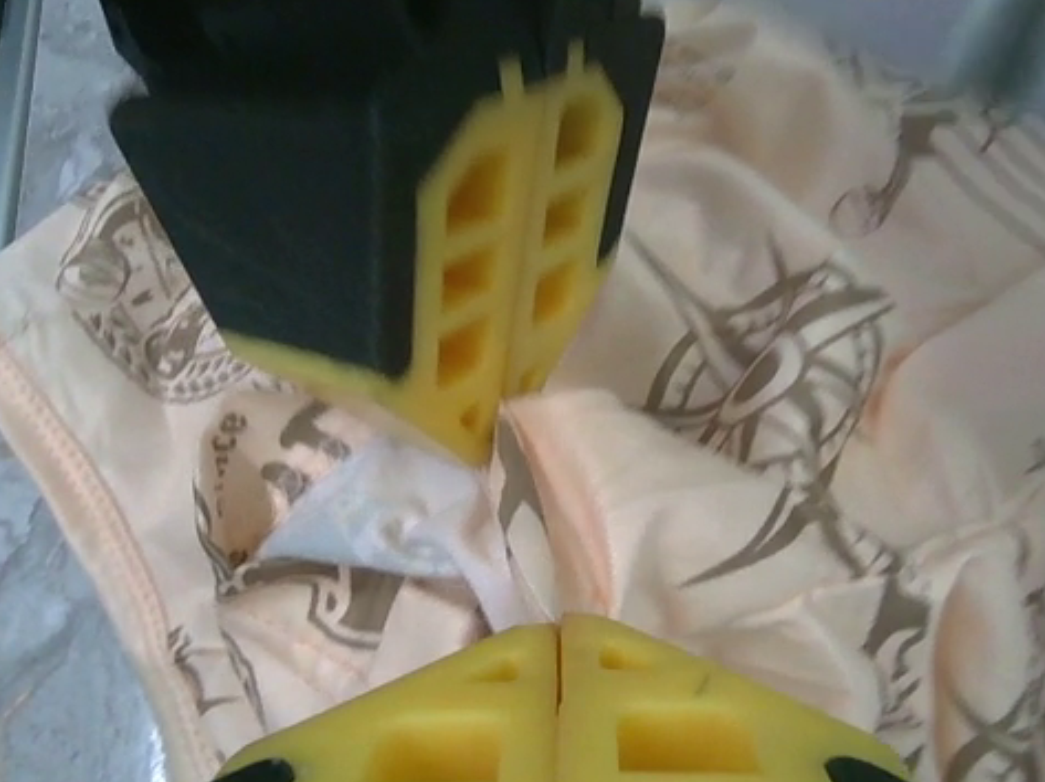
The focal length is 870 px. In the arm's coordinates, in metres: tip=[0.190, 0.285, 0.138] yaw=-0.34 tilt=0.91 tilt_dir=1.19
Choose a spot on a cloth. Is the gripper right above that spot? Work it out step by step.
Cloth: at (887, 436)
Going straight down, the gripper lands at: (533, 721)
Offset right in the picture ≈ 0.085 m
Offset up in the picture ≈ 0.061 m
Picture right, in the arm's axes = (cos(yaw), sin(yaw)) = (cos(-0.34), sin(-0.34)) = (0.943, -0.333)
Picture up, in the arm's axes = (-sin(yaw), cos(yaw)) = (0.333, 0.943)
Move = offset right × picture right + offset up × picture up = 0.085 × (0.943, -0.333) + 0.061 × (0.333, 0.943) = (0.100, 0.029) m
Goal = tip + move = (0.190, 0.285) + (0.100, 0.029) = (0.290, 0.314) m
Distance to move = √(0.100² + 0.029²) = 0.104 m
Lined up (within 0.02 m)? 0.104 ≥ 0.02, so no
